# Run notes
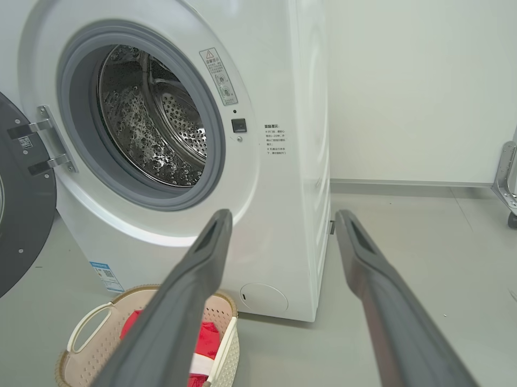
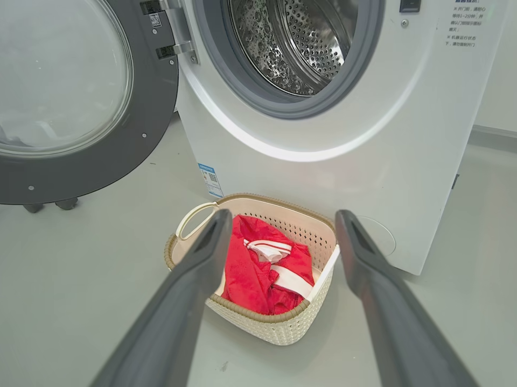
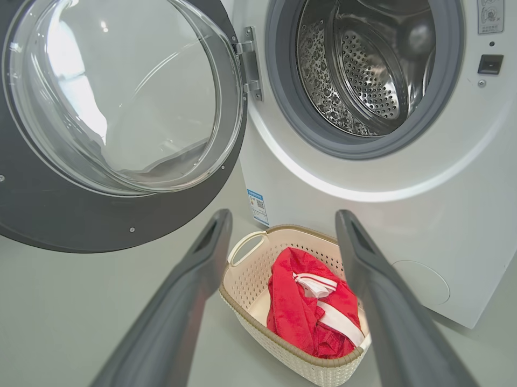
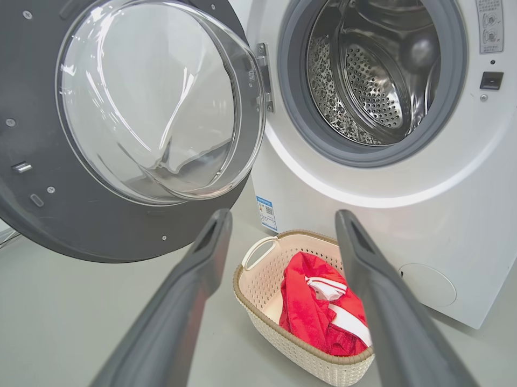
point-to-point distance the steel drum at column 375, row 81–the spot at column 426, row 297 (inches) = 22.9
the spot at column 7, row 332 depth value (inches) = 25.9
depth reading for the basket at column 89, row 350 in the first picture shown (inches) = 19.2
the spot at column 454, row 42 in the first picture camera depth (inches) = 28.8
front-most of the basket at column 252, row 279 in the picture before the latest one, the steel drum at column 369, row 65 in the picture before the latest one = basket
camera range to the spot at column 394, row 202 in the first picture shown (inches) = 40.5
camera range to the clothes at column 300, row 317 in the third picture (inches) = 17.7
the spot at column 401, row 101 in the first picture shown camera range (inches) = 33.6
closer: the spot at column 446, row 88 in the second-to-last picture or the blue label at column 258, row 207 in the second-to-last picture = spot at column 446, row 88 in the second-to-last picture
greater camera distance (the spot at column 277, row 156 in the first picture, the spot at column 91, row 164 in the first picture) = spot at column 91, row 164 in the first picture
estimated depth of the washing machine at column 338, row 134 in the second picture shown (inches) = 17.6
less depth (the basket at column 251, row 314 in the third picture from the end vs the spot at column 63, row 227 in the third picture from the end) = basket at column 251, row 314 in the third picture from the end
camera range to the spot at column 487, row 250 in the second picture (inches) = 21.7
